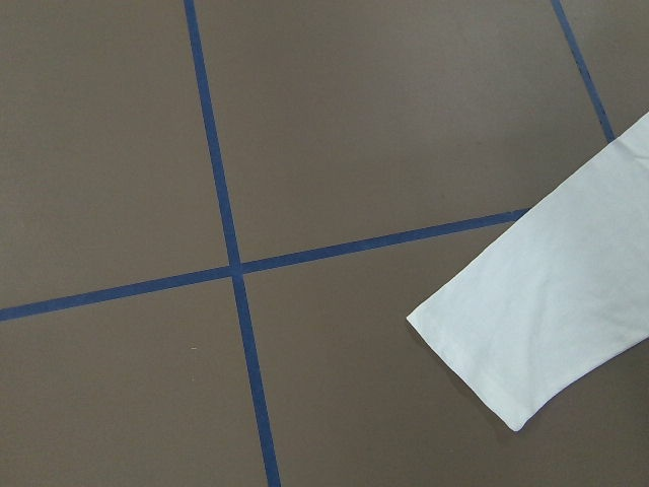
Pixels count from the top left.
The point at x=263, y=368 is how far from the camera? Round it. Tell me briefly.
Answer: Its depth is about 40cm.
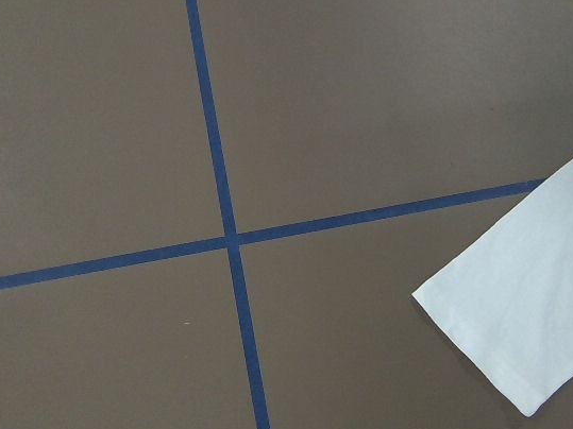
The point at x=309, y=155 is how far from the camera? Round it. Tell me briefly.
Answer: Its depth is about 44cm.
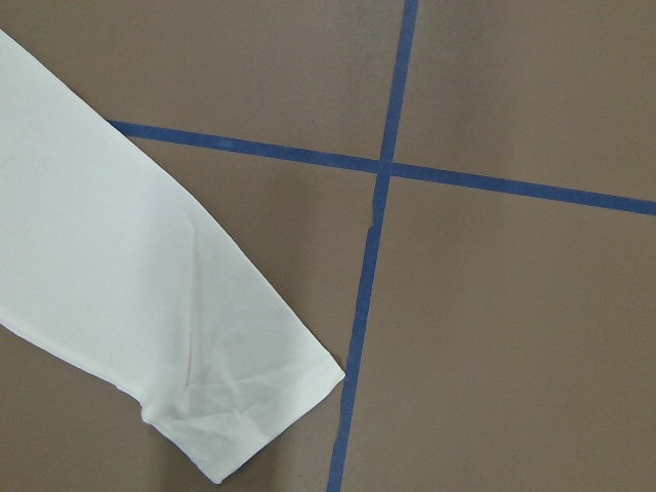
The point at x=284, y=365 is how far from the camera? Round it. Tell me briefly.
Answer: Its depth is about 35cm.
